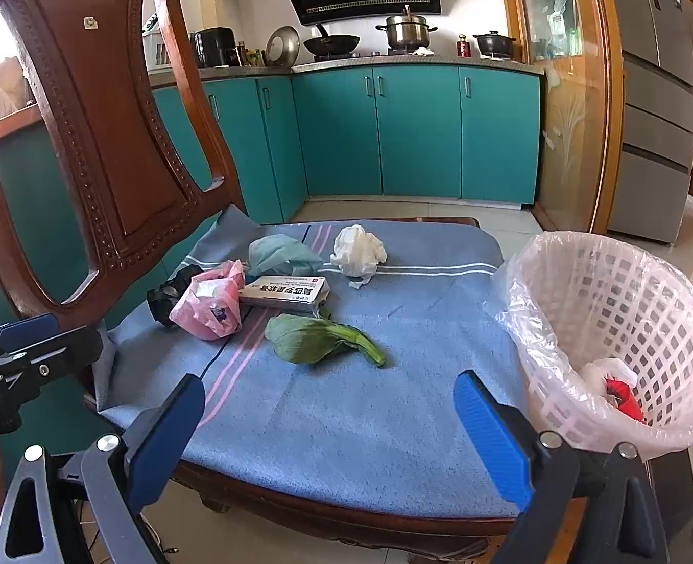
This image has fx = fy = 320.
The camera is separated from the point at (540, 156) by 51.6 in.
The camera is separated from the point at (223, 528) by 17.1 in.
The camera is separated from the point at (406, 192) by 63.6 in.
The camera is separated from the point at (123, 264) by 11.4 in.
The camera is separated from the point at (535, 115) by 46.5 in.
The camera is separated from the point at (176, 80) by 14.9 in.
